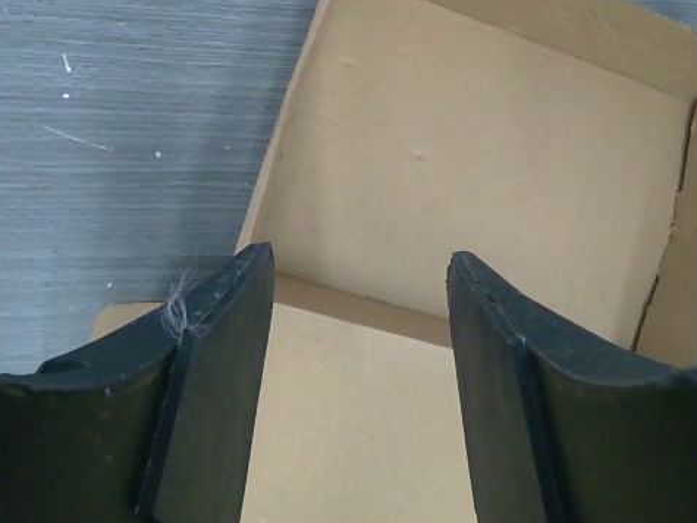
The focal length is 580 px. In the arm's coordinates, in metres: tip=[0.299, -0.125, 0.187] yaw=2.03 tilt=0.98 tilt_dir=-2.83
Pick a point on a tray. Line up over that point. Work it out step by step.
Tray: pixel (480, 141)
Going straight down, the gripper lands at: (291, 241)
Offset right in the image ≈ 0.111 m
Offset up in the image ≈ 0.060 m
Image right, in the arm's axes = (cos(yaw), sin(yaw)) = (cos(2.03), sin(2.03)) = (-0.443, 0.896)
Image up, in the arm's axes = (-sin(yaw), cos(yaw)) = (-0.896, -0.443)
Move = offset right × image right + offset up × image up = 0.111 × (-0.443, 0.896) + 0.060 × (-0.896, -0.443) = (-0.103, 0.073) m
Target = tip + move = (0.299, -0.125) + (-0.103, 0.073) = (0.196, -0.052) m
Distance to move = √((-0.103)² + 0.073²) = 0.126 m
Already lined up (within 0.02 m)? 0.126 ≥ 0.02, so no
